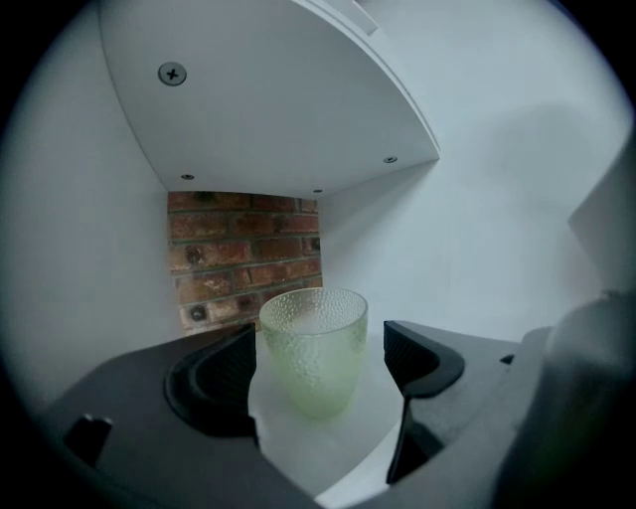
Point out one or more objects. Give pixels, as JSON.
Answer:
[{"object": "shelf", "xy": [298, 442]}]

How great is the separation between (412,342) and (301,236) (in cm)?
35.5

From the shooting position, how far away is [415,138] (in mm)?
98

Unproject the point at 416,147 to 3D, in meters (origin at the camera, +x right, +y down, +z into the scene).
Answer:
(0.091, -0.100, 0.110)

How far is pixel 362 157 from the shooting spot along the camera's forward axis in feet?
0.449

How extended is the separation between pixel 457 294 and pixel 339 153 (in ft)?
0.643

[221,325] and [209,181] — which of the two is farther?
[221,325]

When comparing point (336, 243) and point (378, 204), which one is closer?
point (378, 204)

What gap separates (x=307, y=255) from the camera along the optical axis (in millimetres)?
399

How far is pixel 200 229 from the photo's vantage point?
0.239 metres

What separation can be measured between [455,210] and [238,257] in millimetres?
357

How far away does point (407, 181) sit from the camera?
15.7cm

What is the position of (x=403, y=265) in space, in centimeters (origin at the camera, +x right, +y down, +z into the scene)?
(10.7, 1.7, 17.6)

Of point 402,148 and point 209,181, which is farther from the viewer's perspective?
point 209,181

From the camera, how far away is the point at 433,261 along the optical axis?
0.148 m

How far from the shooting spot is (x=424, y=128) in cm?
8.3

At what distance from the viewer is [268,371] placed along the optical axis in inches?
5.66

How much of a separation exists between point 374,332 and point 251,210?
33.0 cm
